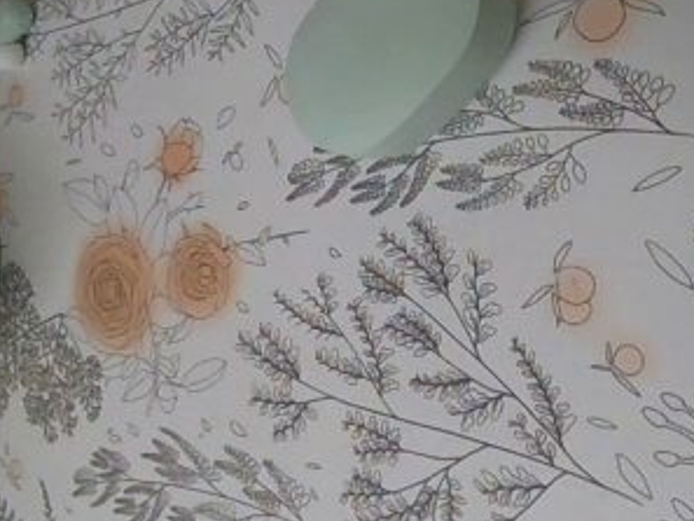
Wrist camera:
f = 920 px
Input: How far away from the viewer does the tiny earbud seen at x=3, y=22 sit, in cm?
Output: 32.1 centimetres
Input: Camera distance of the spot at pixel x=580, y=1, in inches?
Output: 8.2 inches
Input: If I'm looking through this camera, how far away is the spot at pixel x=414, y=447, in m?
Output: 0.237 metres
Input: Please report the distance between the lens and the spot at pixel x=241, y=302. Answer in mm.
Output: 272 millimetres
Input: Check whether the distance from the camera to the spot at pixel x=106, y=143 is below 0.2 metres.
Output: nope
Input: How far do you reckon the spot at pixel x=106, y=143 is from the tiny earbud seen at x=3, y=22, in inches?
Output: 2.5 inches
